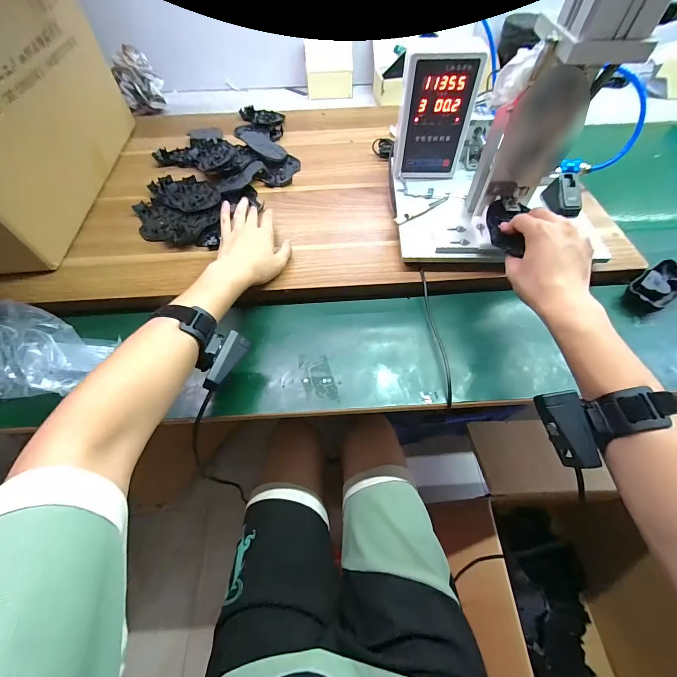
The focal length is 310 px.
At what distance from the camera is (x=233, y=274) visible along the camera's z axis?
40.0 cm

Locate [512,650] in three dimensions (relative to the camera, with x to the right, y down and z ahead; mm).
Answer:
(297, 531, 535)

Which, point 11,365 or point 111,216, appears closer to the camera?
point 11,365

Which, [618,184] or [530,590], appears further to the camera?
[618,184]

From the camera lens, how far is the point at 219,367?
1.148 ft

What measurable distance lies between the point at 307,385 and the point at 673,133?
48.96 inches

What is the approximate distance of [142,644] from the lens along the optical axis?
80.5cm

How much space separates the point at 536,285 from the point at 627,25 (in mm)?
222

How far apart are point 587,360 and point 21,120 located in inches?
30.74

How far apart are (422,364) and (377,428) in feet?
0.63

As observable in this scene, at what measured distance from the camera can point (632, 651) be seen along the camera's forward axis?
762 mm

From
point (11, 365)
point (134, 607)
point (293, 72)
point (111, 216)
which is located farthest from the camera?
point (293, 72)

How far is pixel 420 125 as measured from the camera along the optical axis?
1.656ft

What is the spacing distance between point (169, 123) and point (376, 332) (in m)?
0.81

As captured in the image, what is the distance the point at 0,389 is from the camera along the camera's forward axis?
1.334 ft

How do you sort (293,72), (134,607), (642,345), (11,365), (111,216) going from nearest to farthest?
(11,365)
(642,345)
(111,216)
(134,607)
(293,72)

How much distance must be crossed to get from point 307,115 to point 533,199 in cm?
56.6

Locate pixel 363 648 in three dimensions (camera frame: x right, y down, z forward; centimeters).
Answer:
(3.2, 39.0, 39.6)

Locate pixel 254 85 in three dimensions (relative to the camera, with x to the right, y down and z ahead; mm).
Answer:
(-250, -752, 936)

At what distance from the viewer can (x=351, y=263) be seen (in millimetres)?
496

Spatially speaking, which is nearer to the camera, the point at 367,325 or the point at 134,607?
the point at 367,325

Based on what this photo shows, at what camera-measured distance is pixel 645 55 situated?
0.28m

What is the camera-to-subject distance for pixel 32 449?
21.8cm
